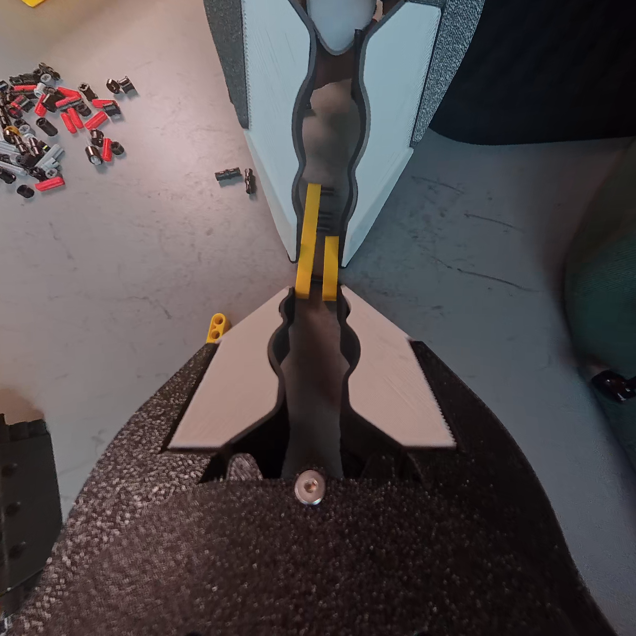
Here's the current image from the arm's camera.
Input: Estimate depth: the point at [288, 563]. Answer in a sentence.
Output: The camera is 43 millimetres from the point at [288, 563].
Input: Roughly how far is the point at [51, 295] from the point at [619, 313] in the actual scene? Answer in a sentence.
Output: That's roughly 301 millimetres.
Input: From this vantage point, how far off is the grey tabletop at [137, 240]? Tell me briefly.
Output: Maybe 166 millimetres.
